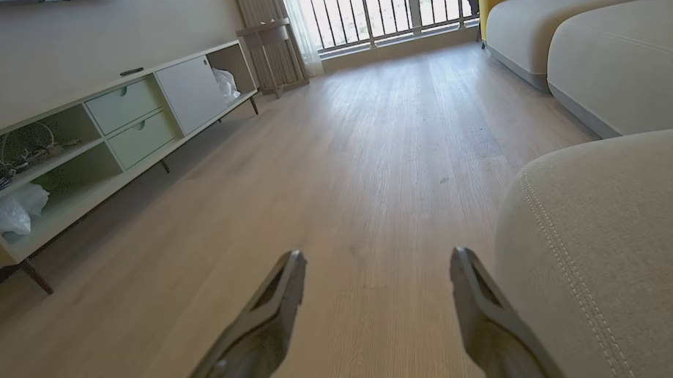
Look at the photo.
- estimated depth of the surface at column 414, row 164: 126.7 centimetres
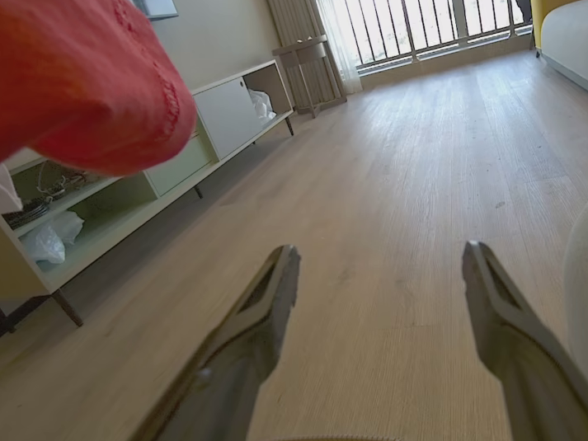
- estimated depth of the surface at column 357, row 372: 77.6 centimetres
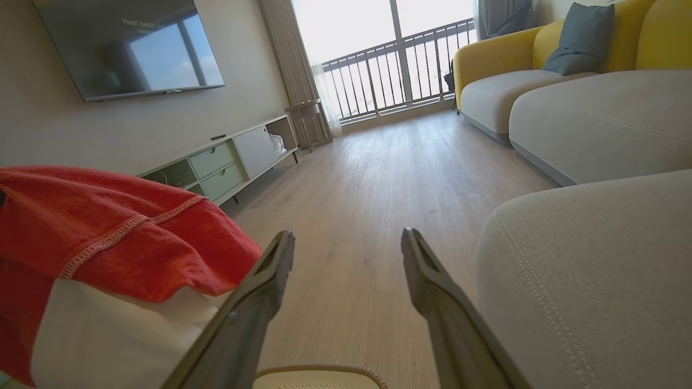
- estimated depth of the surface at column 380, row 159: 205.8 centimetres
